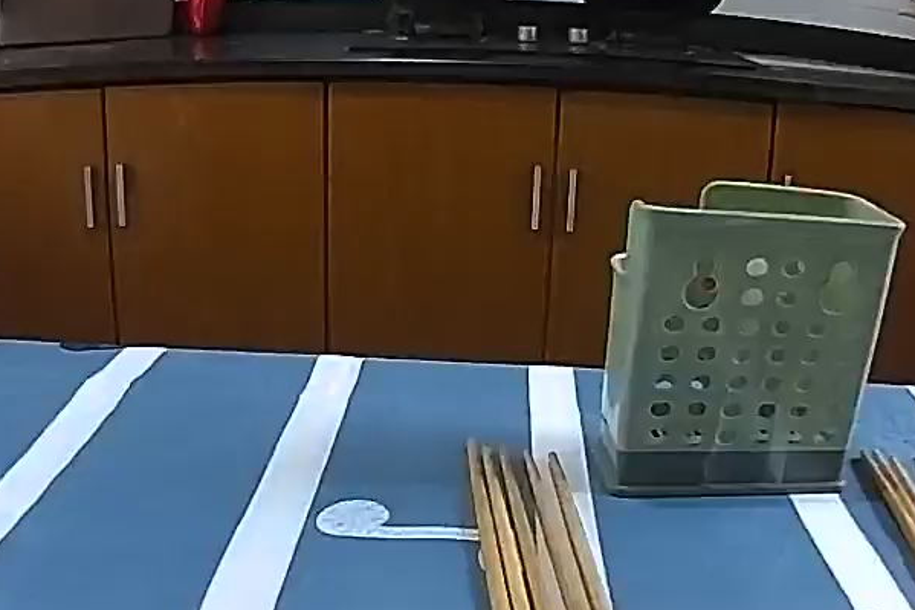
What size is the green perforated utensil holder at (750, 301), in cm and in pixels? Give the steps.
Real size: about 15.7 cm
Edges: (739, 493), (762, 185)
Apparent size = sqrt((762 - 739)^2 + (493 - 185)^2) = 309 px
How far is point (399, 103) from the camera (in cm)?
150.0
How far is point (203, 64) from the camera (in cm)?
147.9
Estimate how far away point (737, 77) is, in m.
1.483
